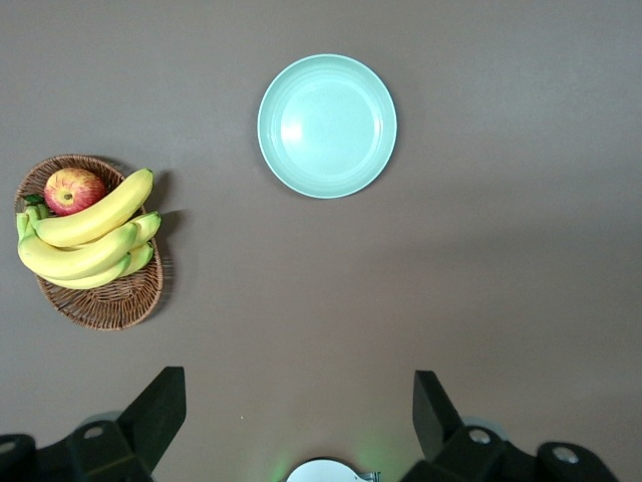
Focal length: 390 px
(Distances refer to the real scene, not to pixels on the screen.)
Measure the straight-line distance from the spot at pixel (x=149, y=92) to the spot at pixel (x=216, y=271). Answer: approximately 28.7 centimetres
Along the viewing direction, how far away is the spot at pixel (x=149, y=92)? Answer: approximately 57.2 centimetres
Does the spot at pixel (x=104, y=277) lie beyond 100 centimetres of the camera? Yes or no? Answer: no
